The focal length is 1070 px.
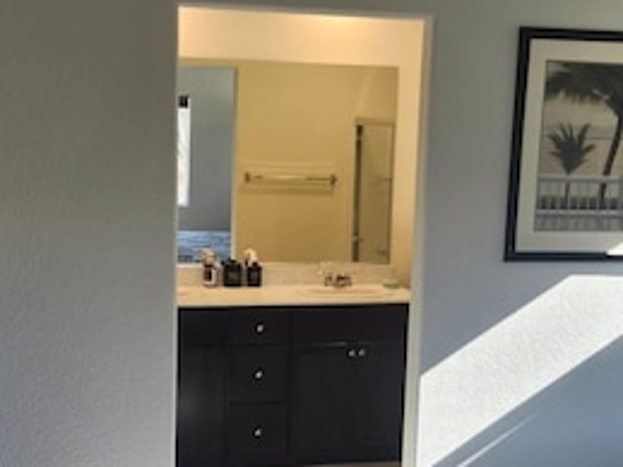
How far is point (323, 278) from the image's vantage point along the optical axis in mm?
5395

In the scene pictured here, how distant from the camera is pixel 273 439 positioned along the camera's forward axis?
198 inches

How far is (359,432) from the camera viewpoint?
5.12 meters

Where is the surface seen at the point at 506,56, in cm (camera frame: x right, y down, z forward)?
(68, -61, 375)

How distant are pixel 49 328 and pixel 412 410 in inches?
51.7

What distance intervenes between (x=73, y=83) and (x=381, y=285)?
2399 millimetres

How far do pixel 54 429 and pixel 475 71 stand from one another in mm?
1865

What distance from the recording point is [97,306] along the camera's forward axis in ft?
11.3

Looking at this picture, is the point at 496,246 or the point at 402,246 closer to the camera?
the point at 496,246

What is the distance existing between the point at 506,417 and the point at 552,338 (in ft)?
1.10

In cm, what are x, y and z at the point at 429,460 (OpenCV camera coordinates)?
(43, 82, 383)

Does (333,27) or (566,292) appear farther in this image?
(333,27)

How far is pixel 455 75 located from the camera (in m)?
3.71

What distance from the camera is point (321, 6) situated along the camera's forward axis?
11.6 feet

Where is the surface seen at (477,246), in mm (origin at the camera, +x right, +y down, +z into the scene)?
(589, 50, 3798)

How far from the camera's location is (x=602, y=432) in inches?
157

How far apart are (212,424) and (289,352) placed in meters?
0.49

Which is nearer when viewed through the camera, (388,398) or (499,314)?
(499,314)

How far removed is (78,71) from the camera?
336 cm

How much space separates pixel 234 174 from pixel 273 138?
10.4 inches

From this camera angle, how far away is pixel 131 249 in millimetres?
3452
